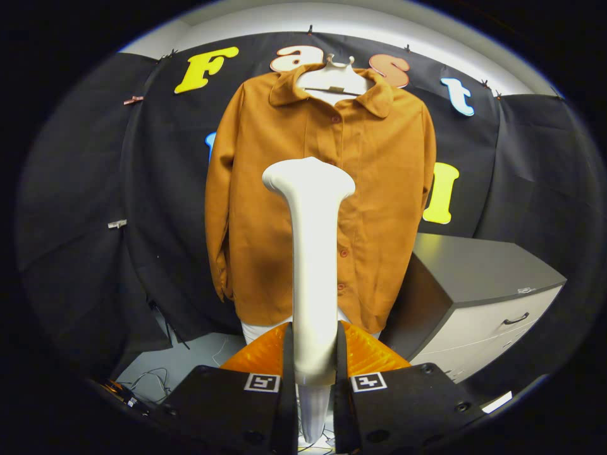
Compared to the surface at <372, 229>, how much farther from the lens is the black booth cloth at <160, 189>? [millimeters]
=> 369
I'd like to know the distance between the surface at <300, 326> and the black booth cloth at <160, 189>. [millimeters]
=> 924
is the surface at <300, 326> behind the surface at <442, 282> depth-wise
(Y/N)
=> N
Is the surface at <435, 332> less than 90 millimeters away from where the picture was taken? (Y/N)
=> N
